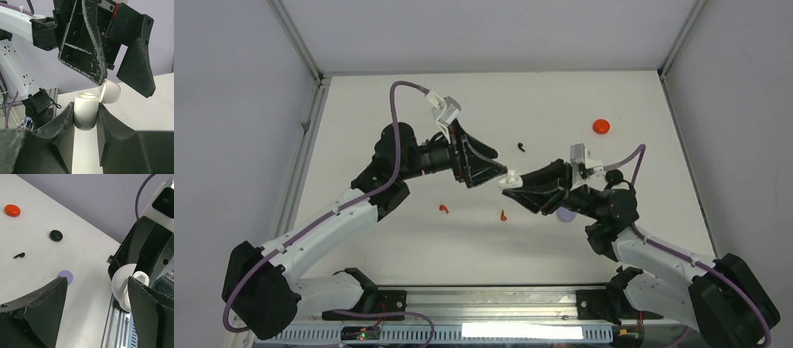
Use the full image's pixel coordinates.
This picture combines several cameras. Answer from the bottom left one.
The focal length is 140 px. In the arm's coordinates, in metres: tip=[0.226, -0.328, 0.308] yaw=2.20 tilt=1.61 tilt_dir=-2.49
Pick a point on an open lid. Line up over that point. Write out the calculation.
Open lid: pixel (121, 284)
Where the gripper would land: (40, 340)
Offset right in the image ≈ 0.034 m
Offset up in the image ≈ 0.005 m
Image right, in the arm's axes = (cos(yaw), sin(yaw)) = (cos(2.20), sin(2.20)) = (-0.589, 0.808)
Image up, in the arm's axes = (-sin(yaw), cos(yaw)) = (-0.808, -0.589)
Move = offset right * image right + offset up * image up = 0.034 * (-0.589, 0.808) + 0.005 * (-0.808, -0.589) = (-0.024, 0.025) m
Goal = tip + move = (0.226, -0.328) + (-0.024, 0.025) = (0.202, -0.303) m
Distance to move = sqrt((-0.024)^2 + 0.025^2) = 0.035 m
Lined up before the move (within 0.02 m)? 0.035 >= 0.02, so no
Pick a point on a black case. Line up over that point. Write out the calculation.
Black case: pixel (55, 235)
Where the gripper would land: (40, 340)
Offset right in the image ≈ -0.042 m (measured in the arm's xy plane; from this camera angle, the point appears right of the landing spot)
Offset up in the image ≈ 0.343 m
Image right, in the arm's axes = (cos(yaw), sin(yaw)) = (cos(2.20), sin(2.20)) = (-0.589, 0.808)
Image up, in the arm's axes = (-sin(yaw), cos(yaw)) = (-0.808, -0.589)
Move = offset right * image right + offset up * image up = -0.042 * (-0.589, 0.808) + 0.343 * (-0.808, -0.589) = (-0.252, -0.236) m
Goal = tip + move = (0.226, -0.328) + (-0.252, -0.236) = (-0.026, -0.564) m
Distance to move = sqrt((-0.252)^2 + (-0.236)^2) = 0.345 m
Lined up before the move (within 0.02 m)? 0.345 >= 0.02, so no
